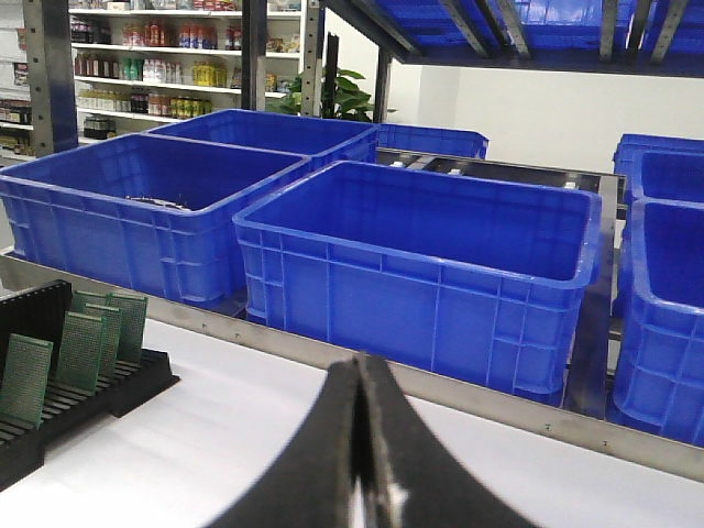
- How much more distant than point <481, 320> is point <330, 228>?
- approx. 0.349m
- How much more distant than point <627, 330> is point <298, 253>?
- approx. 0.093m
- How much more distant than point <197, 458> is point <118, 179>?
- approx. 0.568m
- From the camera, how far is point <580, 358>?
- approx. 0.664m
